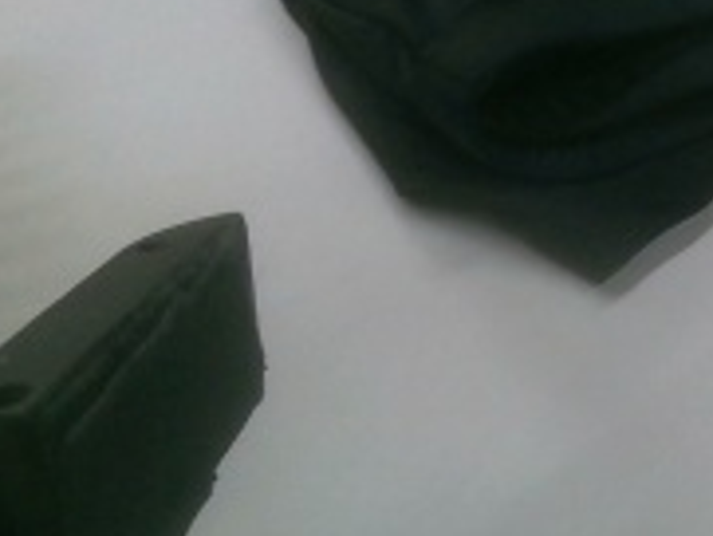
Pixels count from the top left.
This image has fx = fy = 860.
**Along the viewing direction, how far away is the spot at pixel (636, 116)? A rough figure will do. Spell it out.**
Twenty-two centimetres

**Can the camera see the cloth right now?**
Yes

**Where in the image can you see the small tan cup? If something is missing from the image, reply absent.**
absent

